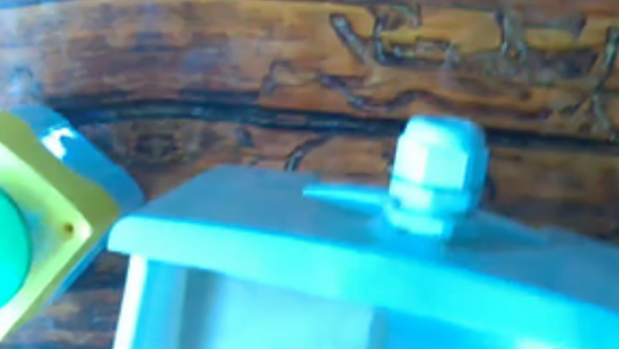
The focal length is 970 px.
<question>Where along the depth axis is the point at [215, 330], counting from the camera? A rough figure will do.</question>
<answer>12 inches.</answer>
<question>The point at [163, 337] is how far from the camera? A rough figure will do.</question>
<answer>12 inches.</answer>
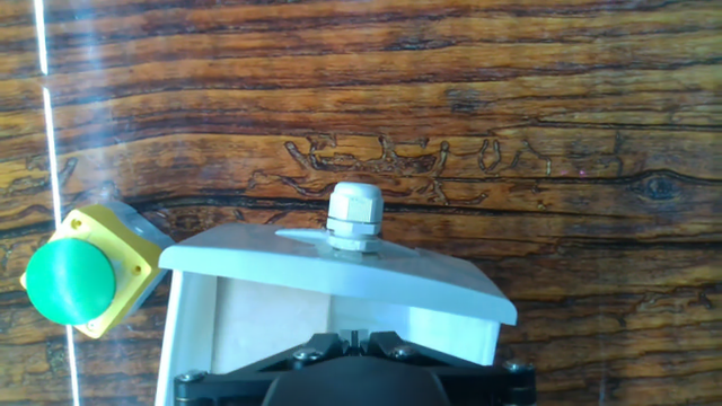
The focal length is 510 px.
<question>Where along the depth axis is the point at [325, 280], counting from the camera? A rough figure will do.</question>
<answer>9 inches.</answer>
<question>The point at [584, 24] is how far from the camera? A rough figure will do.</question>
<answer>16 inches.</answer>
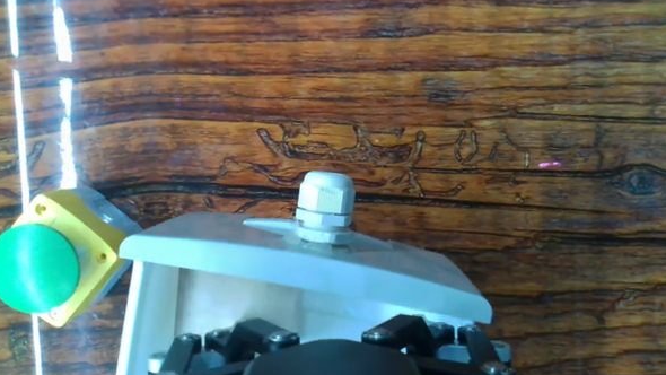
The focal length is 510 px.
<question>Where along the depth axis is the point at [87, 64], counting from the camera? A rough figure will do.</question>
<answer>16 inches.</answer>
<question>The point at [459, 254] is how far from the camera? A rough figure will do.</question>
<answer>16 inches.</answer>
